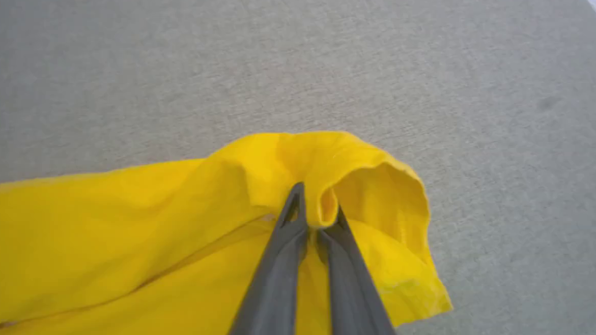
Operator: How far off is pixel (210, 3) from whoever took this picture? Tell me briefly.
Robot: Pixel (210, 3) lies at roughly 17.0 cm from the camera.
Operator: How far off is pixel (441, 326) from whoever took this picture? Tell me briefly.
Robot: Pixel (441, 326) lies at roughly 11.9 cm from the camera.
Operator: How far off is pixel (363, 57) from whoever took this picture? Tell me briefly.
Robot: Pixel (363, 57) lies at roughly 15.8 cm from the camera.
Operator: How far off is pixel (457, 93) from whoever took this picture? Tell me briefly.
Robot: Pixel (457, 93) lies at roughly 15.2 cm from the camera.
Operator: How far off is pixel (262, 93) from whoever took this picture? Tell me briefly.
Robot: Pixel (262, 93) lies at roughly 15.0 cm from the camera.
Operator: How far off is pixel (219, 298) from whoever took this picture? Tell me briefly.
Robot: Pixel (219, 298) lies at roughly 11.6 cm from the camera.
